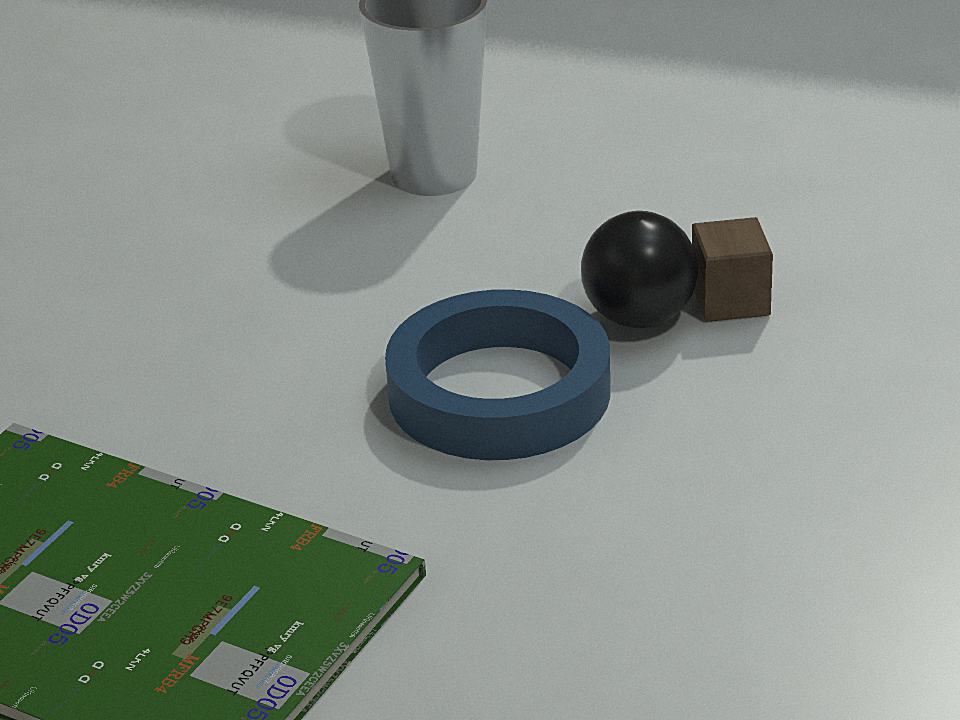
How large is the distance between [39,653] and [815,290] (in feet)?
1.419

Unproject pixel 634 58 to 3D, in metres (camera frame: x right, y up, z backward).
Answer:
(0.092, 0.179, -1.332)

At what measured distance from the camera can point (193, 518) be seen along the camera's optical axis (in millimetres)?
976

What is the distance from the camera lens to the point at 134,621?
0.922 metres

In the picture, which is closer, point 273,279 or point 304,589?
point 304,589

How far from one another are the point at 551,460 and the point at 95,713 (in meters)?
0.246

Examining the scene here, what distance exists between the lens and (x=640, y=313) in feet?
3.517

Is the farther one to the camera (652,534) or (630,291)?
(630,291)

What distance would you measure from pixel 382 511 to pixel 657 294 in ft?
0.581

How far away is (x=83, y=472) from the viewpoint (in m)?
1.007

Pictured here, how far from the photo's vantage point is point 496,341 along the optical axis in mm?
1089

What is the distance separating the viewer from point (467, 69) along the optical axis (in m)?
1.170

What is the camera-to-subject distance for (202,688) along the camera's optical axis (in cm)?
88.8

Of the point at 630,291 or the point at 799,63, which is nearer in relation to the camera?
the point at 630,291

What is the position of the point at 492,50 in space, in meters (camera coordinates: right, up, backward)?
(0.007, 0.186, -1.349)

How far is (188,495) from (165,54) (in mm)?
451

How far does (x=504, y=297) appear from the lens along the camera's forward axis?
108.3 centimetres
